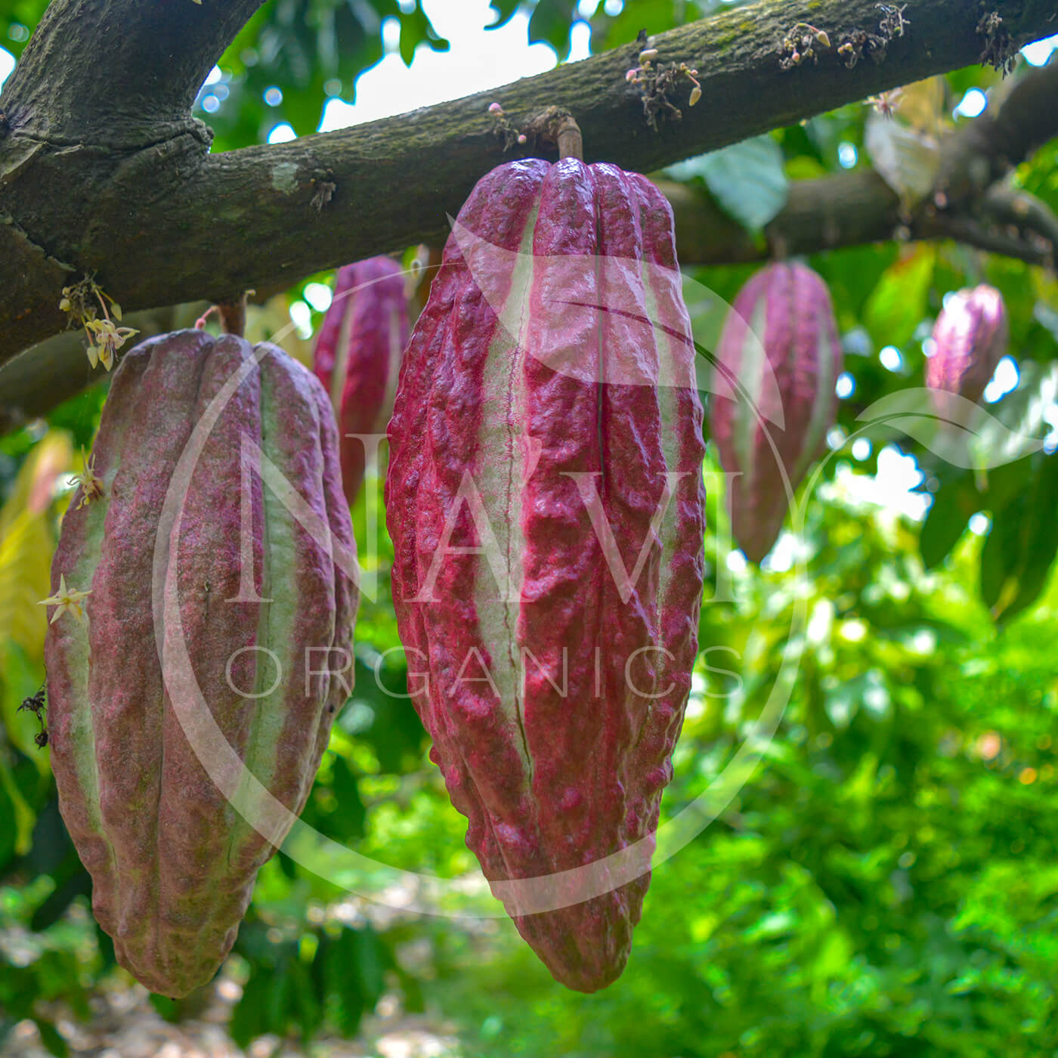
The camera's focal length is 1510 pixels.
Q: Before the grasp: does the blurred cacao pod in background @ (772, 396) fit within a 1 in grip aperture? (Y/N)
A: N
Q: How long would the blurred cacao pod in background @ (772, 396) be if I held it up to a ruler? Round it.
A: 6 in
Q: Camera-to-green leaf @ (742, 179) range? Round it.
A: 32 in
